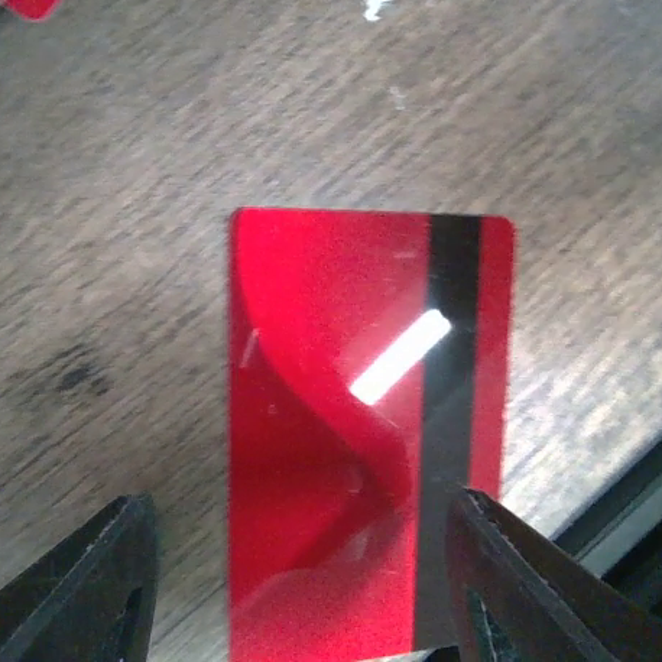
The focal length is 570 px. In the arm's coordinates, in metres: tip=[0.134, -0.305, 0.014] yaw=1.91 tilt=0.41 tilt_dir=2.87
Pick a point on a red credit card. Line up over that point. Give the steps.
Red credit card: pixel (369, 315)
Going straight down, the gripper lands at: (291, 506)
Offset right in the picture ≈ 0.014 m
Offset up in the picture ≈ 0.034 m
Picture right, in the arm's axes = (cos(yaw), sin(yaw)) = (cos(1.91), sin(1.91)) = (-0.333, 0.943)
Picture up, in the arm's axes = (-sin(yaw), cos(yaw)) = (-0.943, -0.333)
Move = offset right * picture right + offset up * picture up = 0.014 * (-0.333, 0.943) + 0.034 * (-0.943, -0.333) = (-0.037, 0.002) m
Target = tip + move = (0.134, -0.305) + (-0.037, 0.002) = (0.097, -0.303) m
Length of the move = sqrt((-0.037)^2 + 0.002^2) = 0.037 m
Lined up to begin with (within 0.02 m)? 0.037 >= 0.02, so no
